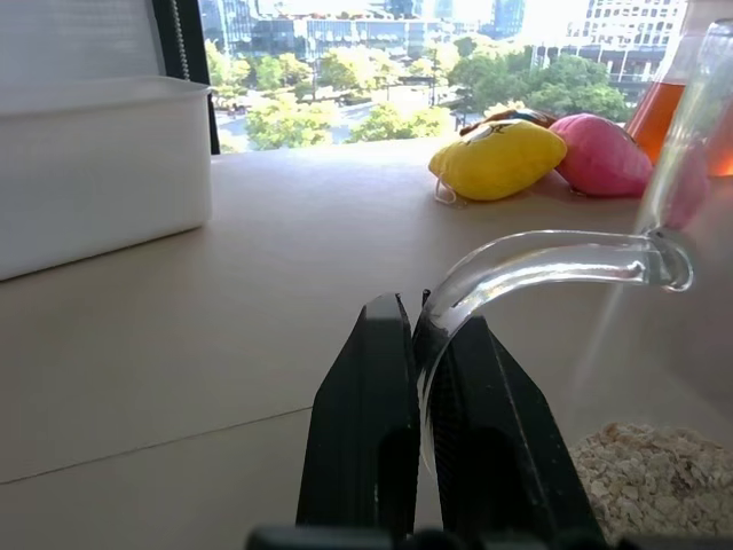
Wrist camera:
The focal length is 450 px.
Comparing the spot at pixel 531,130 and the spot at pixel 593,446, the smaller distance from the camera belongs to the spot at pixel 593,446.
The range from the camera to the spot at pixel 638,350 is 0.18 metres.
The spot at pixel 657,127 has a depth from the camera of 0.40 metres.
Of the spot at pixel 668,64 and the spot at pixel 444,500, the one in front from the camera's view is the spot at pixel 444,500.
The spot at pixel 607,526 and the spot at pixel 638,350 sit about 0.09 metres from each other.
The distance between the lens and the spot at pixel 607,526 is 0.11 metres.
